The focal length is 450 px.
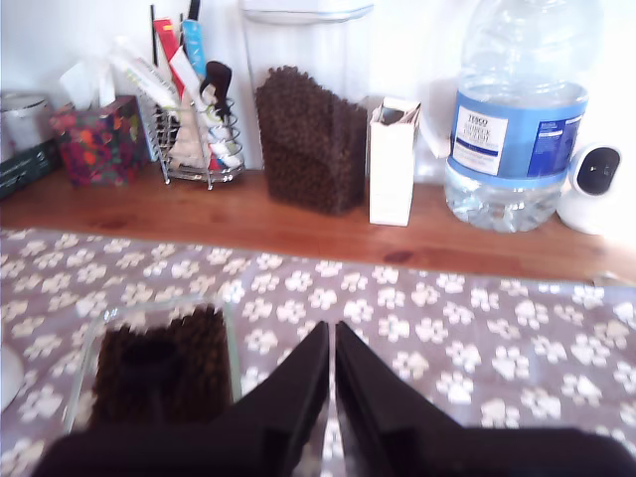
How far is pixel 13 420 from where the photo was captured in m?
0.37

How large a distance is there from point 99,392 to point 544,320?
0.41 m

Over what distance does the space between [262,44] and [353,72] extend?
12.8cm

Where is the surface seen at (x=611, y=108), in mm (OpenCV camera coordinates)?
(367, -169, 578)

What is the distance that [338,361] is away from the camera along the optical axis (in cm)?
11.4

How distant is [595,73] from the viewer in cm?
56.0

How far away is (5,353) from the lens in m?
0.42

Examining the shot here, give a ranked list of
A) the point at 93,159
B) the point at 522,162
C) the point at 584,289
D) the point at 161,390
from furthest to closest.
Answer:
the point at 93,159 → the point at 522,162 → the point at 584,289 → the point at 161,390

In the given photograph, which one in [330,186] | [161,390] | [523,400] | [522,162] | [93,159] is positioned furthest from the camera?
[93,159]

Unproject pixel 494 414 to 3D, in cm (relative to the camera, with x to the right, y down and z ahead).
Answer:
(13.9, 14.2, 37.0)

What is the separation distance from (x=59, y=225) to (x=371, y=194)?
1.474 feet

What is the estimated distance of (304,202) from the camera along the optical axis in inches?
26.32

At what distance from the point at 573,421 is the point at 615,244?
0.997 feet

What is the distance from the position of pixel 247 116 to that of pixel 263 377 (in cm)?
47.1

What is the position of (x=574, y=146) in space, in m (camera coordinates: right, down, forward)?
(0.328, -0.124, 0.593)

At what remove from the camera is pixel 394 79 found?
0.64 metres

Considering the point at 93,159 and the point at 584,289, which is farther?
the point at 93,159

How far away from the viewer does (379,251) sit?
0.58 m

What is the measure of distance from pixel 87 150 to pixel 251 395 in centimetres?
75.2

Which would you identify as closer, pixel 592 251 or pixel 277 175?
pixel 592 251

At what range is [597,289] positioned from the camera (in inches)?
19.43

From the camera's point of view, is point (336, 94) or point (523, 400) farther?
point (336, 94)

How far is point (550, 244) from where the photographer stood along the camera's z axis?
1.895ft
